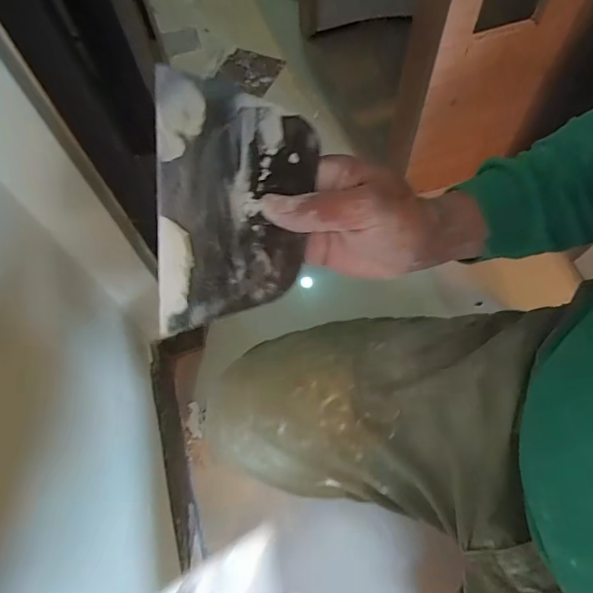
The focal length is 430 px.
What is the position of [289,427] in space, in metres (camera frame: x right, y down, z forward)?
(-0.006, 0.125, 0.412)

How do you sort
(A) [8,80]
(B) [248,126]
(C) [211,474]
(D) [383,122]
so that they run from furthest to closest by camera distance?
1. (D) [383,122]
2. (C) [211,474]
3. (A) [8,80]
4. (B) [248,126]

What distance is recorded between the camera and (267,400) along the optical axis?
0.428 metres

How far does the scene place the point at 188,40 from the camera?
1.185 metres

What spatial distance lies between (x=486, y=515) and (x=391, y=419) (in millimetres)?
105

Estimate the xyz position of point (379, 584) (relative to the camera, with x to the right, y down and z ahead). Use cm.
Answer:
(11.9, 41.2, 61.8)

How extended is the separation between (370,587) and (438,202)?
1.878 ft

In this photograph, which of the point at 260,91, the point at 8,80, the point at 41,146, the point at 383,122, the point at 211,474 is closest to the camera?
the point at 8,80

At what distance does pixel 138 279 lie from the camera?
1.809 ft

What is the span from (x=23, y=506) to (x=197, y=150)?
0.395 metres

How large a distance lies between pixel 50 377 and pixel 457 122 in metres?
0.727

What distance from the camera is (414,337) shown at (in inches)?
16.44

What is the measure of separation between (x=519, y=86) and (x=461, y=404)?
60.8 centimetres

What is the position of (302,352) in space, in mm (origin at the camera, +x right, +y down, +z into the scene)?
(6, 58, 447)

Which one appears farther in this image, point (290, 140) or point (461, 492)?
point (461, 492)

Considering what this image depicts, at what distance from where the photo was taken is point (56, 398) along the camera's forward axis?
45.2 cm

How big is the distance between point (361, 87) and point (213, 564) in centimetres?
120.7

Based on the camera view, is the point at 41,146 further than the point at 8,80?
Yes

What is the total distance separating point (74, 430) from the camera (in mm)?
460

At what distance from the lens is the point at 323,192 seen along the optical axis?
0.877 feet

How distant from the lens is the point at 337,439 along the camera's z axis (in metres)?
0.395

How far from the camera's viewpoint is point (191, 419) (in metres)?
0.717
